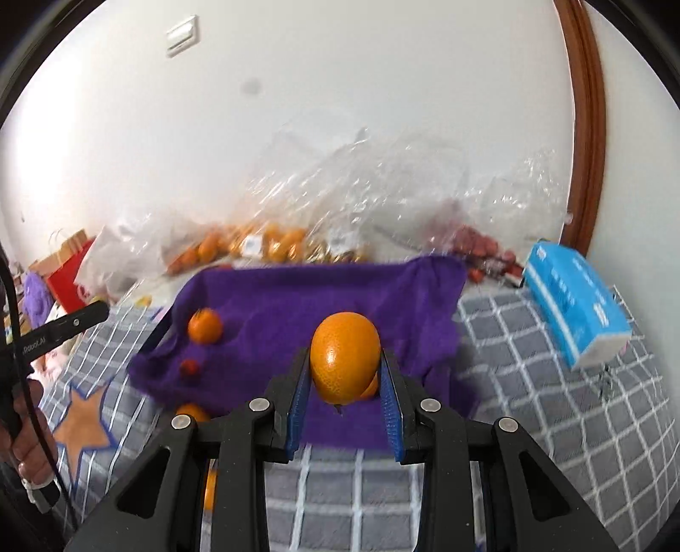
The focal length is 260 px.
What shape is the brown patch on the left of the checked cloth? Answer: A star.
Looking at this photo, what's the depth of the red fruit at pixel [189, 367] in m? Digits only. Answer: 0.233
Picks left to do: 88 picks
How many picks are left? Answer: 88 picks
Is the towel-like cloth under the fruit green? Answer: No, it's purple.
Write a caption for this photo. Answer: A gripper holds an orange above a purple cloth, with bags of fruit behind.
